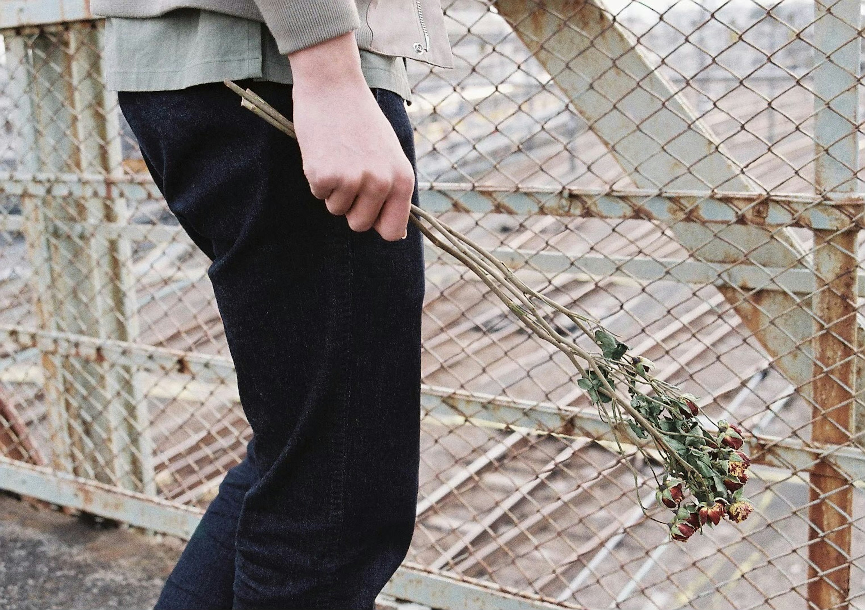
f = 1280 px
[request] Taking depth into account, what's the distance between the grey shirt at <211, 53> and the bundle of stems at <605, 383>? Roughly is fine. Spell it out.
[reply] Seventeen inches
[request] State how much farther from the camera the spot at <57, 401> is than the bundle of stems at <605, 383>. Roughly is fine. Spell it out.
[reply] Forty-four inches
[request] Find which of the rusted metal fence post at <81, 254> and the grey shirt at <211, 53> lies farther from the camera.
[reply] The rusted metal fence post
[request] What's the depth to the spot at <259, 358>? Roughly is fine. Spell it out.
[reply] Forty-four inches
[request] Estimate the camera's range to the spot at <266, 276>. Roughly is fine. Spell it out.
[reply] Forty-three inches
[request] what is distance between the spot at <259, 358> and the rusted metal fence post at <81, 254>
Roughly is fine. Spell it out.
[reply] Forty-four inches
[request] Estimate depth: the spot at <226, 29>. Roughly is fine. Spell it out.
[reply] Forty-one inches
